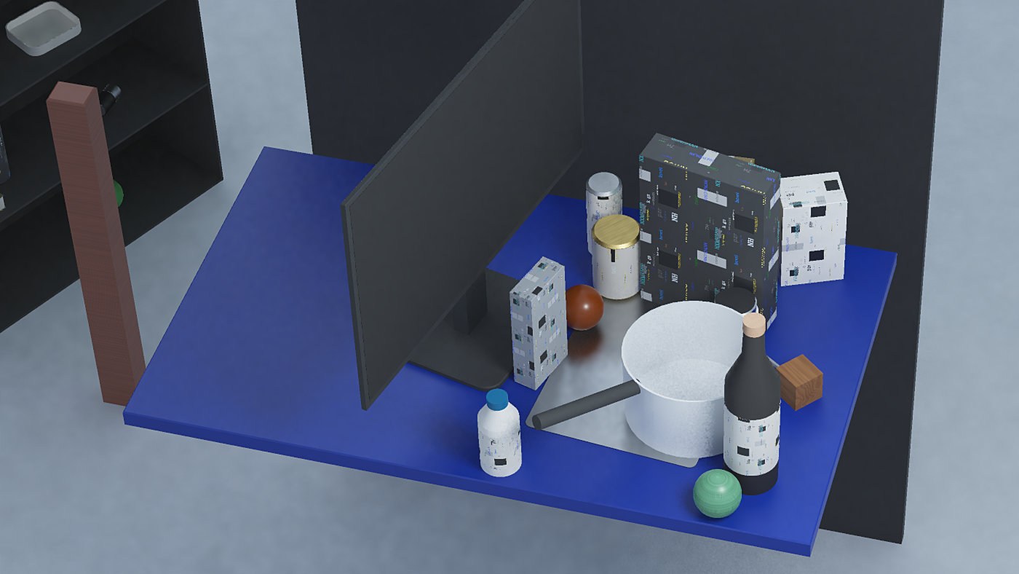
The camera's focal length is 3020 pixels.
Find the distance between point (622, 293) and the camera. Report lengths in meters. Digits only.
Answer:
4.44
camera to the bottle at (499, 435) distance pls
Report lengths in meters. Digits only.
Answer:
4.15
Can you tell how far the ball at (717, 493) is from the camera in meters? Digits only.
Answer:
4.09
